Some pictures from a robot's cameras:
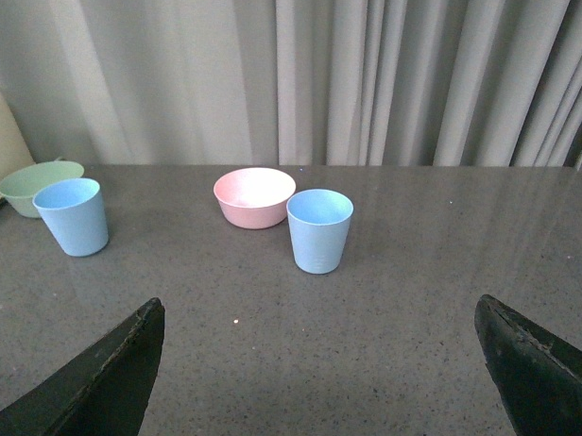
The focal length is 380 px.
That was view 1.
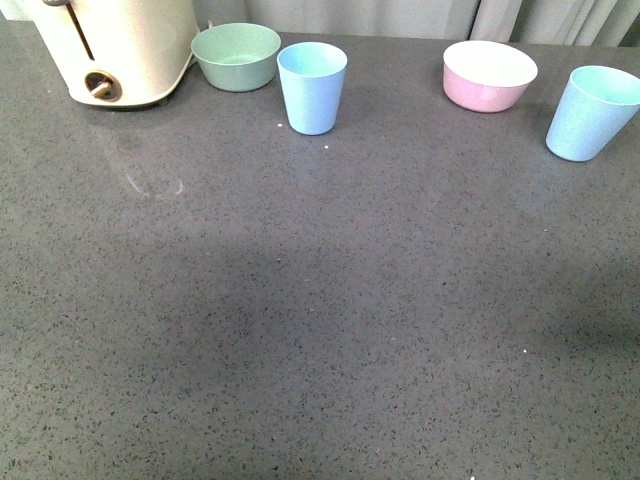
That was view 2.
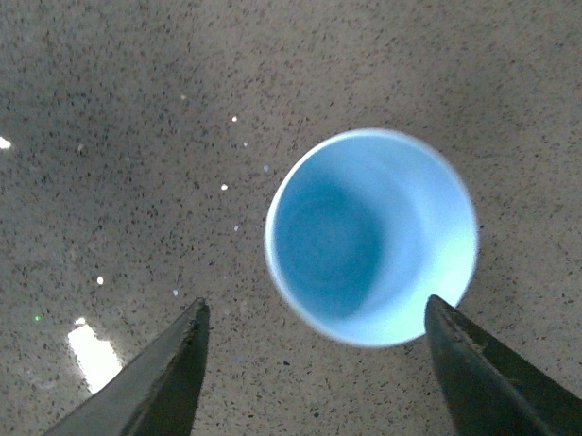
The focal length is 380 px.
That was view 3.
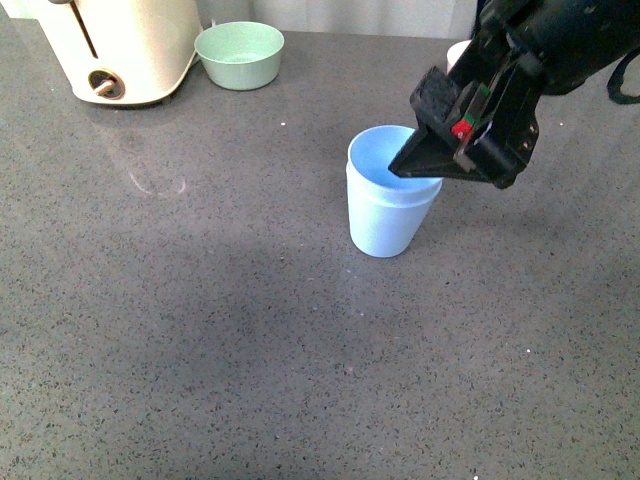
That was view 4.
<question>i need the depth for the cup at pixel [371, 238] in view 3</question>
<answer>Around 22.8 cm</answer>
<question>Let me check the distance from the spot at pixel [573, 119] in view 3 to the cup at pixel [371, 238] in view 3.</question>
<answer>Around 16.4 cm</answer>
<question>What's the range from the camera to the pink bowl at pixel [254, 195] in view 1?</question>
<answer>Around 61.1 cm</answer>
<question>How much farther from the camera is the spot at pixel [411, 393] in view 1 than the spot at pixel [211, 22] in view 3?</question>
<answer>10.3 cm</answer>
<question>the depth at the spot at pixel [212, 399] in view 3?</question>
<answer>Around 21.8 cm</answer>
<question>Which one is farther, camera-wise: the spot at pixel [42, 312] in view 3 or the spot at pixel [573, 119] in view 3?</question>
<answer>The spot at pixel [573, 119] in view 3</answer>
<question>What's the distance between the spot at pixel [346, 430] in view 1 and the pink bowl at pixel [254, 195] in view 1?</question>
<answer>Around 38.7 cm</answer>
